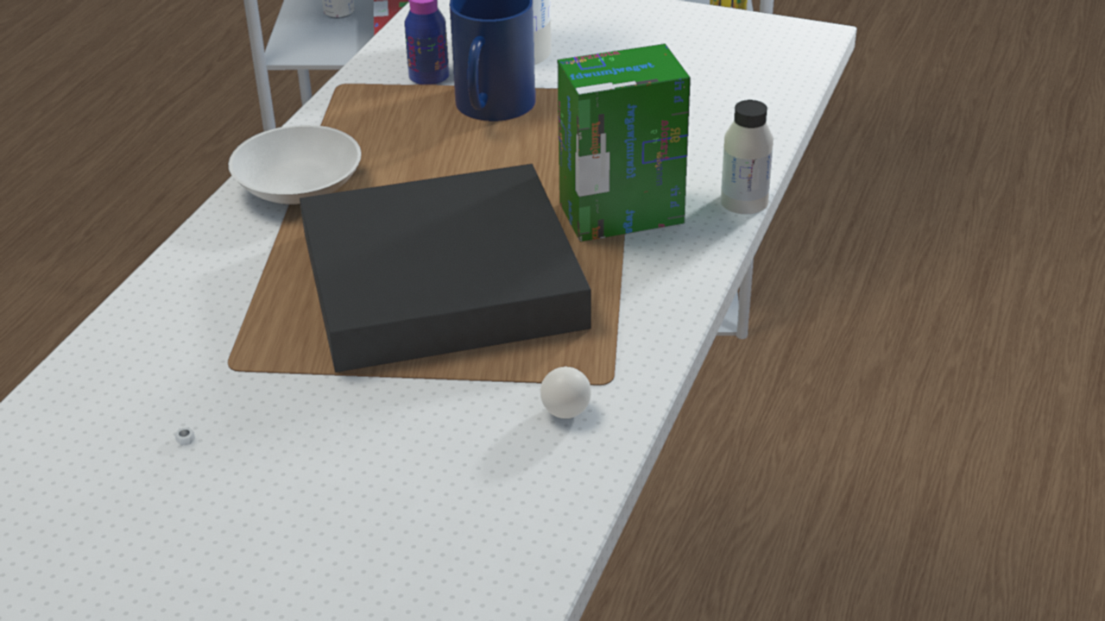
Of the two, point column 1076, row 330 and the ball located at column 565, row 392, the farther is point column 1076, row 330.
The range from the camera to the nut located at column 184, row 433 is 3.9 feet.
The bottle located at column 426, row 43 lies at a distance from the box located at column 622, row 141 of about 1.1 feet.
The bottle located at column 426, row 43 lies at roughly 5.2 feet from the camera.
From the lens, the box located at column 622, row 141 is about 4.3 feet away.
